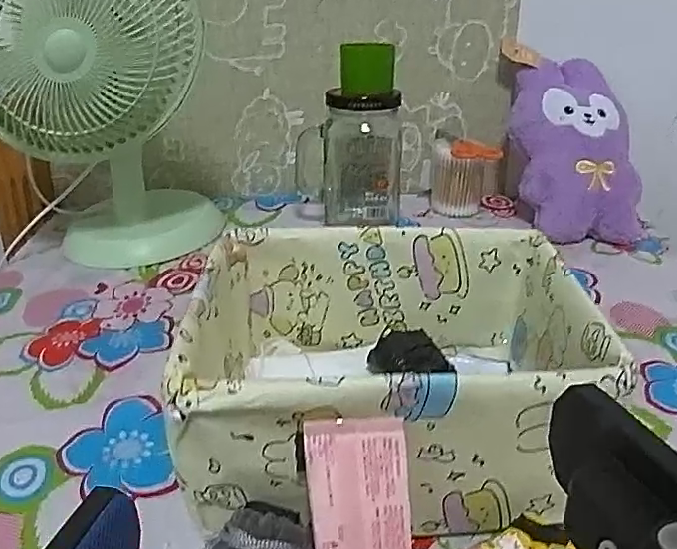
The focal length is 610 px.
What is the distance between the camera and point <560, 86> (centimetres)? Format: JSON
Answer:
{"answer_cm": 61.9}
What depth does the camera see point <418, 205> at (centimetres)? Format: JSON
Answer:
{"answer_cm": 68.6}
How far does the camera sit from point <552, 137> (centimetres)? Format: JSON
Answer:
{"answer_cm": 59.7}
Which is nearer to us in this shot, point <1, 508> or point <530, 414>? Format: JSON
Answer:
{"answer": "point <530, 414>"}
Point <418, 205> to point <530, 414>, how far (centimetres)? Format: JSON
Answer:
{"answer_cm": 47.2}
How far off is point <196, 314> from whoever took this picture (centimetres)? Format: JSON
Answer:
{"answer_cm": 28.0}
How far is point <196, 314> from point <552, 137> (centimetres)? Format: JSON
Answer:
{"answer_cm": 45.6}
